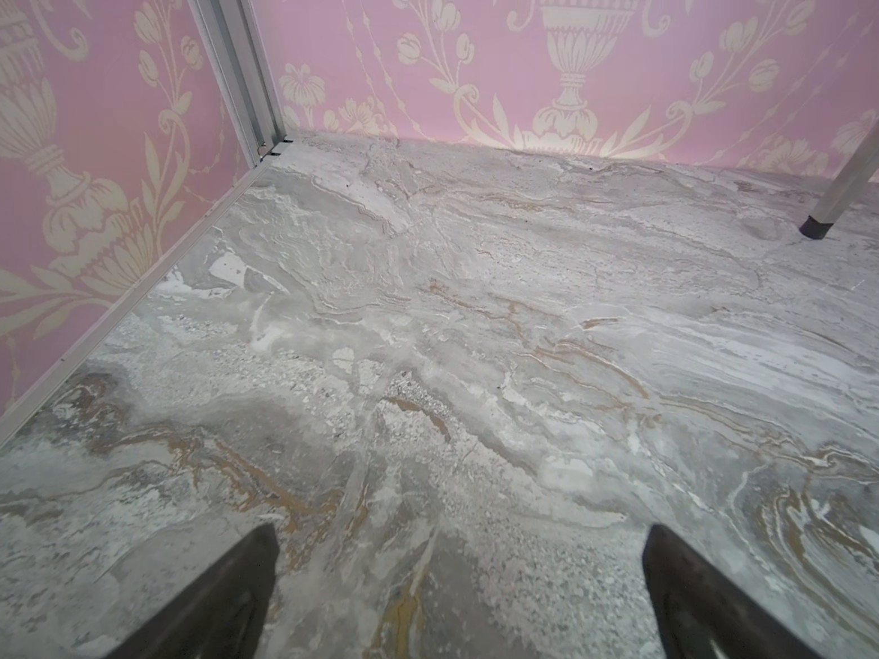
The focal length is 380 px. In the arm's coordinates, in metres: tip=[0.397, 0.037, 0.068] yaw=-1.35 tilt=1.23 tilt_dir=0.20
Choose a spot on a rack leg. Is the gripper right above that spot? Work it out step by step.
Rack leg: at (851, 175)
Going straight down, the gripper lands at: (449, 600)
Offset right in the picture ≈ 0.272 m
Offset up in the picture ≈ 0.217 m
Picture right, in the arm's axes = (cos(yaw), sin(yaw)) = (cos(-1.35), sin(-1.35)) = (0.219, -0.976)
Picture up, in the arm's axes = (-sin(yaw), cos(yaw)) = (0.976, 0.219)
Move = offset right * picture right + offset up * picture up = 0.272 * (0.219, -0.976) + 0.217 * (0.976, 0.219) = (0.271, -0.218) m
Goal = tip + move = (0.397, 0.037) + (0.271, -0.218) = (0.668, -0.181) m
Length of the move = sqrt(0.271^2 + (-0.218)^2) = 0.348 m
Lined up (within 0.02 m)? 0.348 >= 0.02, so no
